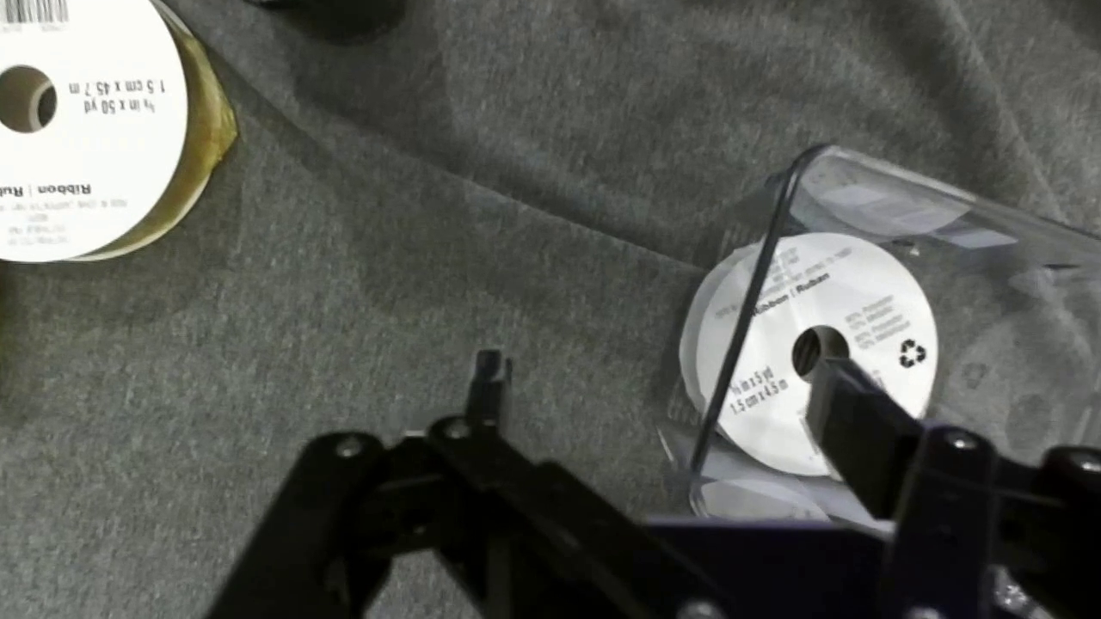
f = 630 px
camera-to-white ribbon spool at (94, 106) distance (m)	0.20
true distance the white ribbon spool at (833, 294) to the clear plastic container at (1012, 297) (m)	0.09
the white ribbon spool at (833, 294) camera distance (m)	0.20
